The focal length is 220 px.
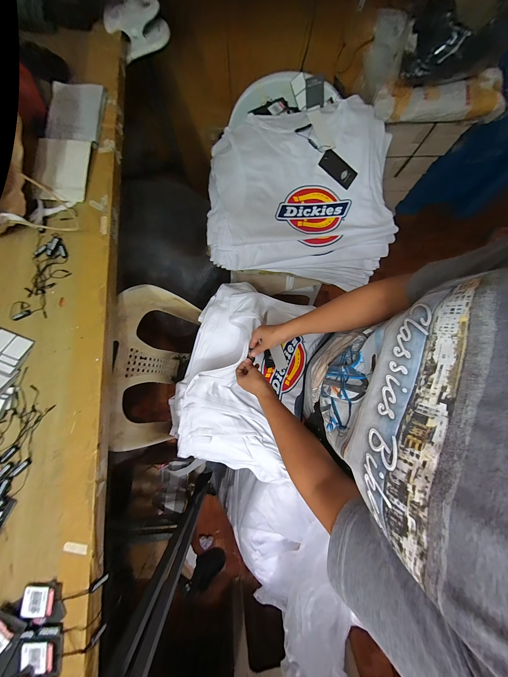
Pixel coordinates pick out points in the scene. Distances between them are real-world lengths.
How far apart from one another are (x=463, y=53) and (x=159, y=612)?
1.64 metres

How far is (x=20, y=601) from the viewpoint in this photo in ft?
1.03

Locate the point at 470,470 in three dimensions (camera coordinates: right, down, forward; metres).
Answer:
(0.142, 0.085, 0.146)

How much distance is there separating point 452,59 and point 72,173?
3.409 feet

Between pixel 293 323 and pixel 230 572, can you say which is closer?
pixel 293 323

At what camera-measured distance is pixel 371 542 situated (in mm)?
202

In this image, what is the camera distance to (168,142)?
37.77 inches

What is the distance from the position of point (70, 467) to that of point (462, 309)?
539 mm

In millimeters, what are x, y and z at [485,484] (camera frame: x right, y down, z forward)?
(143, 90, 139)

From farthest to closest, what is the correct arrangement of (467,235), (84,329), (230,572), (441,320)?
(467,235) → (230,572) → (84,329) → (441,320)

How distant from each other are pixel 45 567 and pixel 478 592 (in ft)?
1.67

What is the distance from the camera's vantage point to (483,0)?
51.8 cm

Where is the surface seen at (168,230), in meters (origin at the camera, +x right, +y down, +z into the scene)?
(-0.343, -0.440, 0.886)

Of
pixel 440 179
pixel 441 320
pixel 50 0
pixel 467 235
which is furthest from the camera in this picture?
pixel 467 235

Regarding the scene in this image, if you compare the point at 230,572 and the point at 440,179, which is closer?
the point at 230,572

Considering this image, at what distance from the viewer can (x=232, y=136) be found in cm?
58.9

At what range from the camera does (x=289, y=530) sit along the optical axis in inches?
27.43

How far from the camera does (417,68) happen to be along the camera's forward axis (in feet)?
2.12

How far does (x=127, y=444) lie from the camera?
0.49 meters

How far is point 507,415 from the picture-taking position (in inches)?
5.72

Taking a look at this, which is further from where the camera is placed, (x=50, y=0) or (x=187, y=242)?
(x=187, y=242)

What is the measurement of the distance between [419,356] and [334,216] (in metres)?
0.58

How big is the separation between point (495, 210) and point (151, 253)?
1910 millimetres
